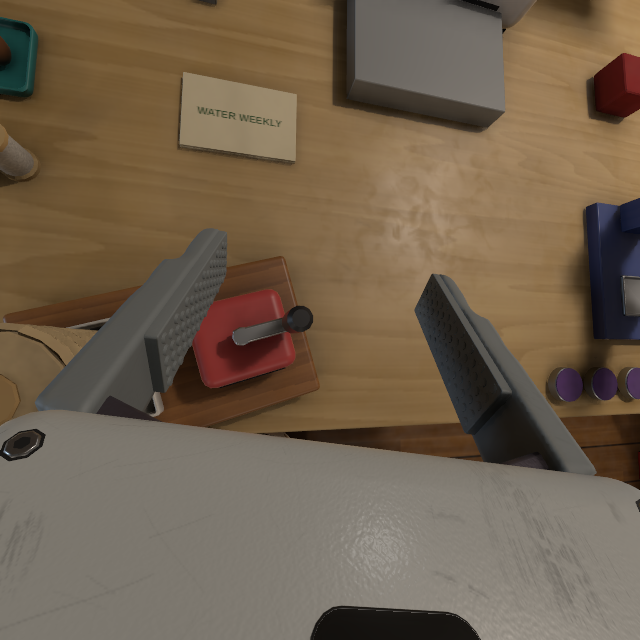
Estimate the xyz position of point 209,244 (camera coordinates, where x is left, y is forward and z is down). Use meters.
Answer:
(0.043, 0.118, -0.029)

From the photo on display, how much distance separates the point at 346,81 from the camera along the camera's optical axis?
0.37 metres

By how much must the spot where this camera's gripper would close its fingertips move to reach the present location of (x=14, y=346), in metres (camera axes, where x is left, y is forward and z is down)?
(0.159, 0.011, 0.036)

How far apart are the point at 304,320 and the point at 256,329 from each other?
0.05 meters

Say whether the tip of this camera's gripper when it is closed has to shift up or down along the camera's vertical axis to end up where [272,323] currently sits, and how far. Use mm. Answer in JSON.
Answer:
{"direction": "down", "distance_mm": 25}

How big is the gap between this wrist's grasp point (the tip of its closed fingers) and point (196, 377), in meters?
0.19

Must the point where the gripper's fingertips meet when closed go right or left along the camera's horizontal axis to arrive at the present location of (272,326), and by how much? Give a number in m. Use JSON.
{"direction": "left", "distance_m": 0.041}

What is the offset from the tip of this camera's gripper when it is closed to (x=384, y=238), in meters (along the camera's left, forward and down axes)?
(-0.073, 0.220, -0.074)

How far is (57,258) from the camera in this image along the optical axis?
28.6cm

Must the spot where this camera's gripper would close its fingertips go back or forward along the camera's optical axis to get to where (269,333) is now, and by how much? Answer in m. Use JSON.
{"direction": "forward", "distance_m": 0.091}

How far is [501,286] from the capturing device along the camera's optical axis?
397 mm

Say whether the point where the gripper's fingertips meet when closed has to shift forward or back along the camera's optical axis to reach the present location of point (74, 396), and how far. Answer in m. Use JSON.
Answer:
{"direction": "back", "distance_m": 0.087}

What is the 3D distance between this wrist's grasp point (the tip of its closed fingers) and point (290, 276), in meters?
0.20

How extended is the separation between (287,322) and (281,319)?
37 mm

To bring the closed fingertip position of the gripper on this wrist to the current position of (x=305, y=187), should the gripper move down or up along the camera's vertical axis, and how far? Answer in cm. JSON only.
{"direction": "up", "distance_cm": 12.7}

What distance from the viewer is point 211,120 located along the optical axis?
32.2 cm

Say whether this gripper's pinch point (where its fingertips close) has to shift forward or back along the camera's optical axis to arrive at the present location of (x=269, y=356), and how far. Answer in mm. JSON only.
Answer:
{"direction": "forward", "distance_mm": 110}

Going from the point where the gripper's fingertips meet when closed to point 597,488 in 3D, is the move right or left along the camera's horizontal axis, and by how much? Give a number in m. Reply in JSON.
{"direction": "right", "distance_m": 0.044}

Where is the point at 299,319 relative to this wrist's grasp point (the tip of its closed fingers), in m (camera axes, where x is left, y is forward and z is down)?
(0.017, 0.057, 0.022)
